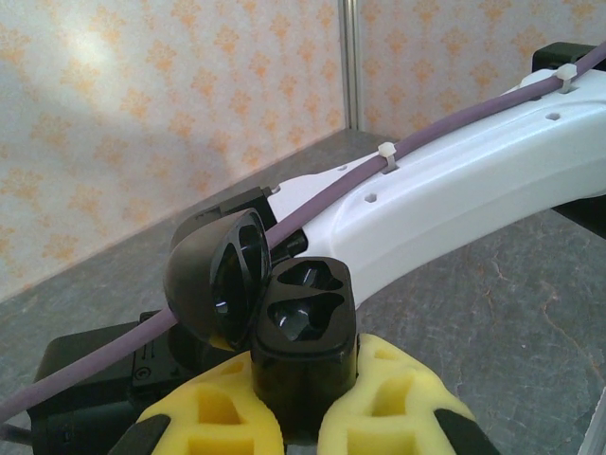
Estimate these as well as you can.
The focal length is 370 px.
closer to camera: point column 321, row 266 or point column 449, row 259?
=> Point column 321, row 266
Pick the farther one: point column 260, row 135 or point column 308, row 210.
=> Point column 260, row 135
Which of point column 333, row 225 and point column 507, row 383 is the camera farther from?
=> Point column 507, row 383
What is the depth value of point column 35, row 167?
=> About 0.584 m
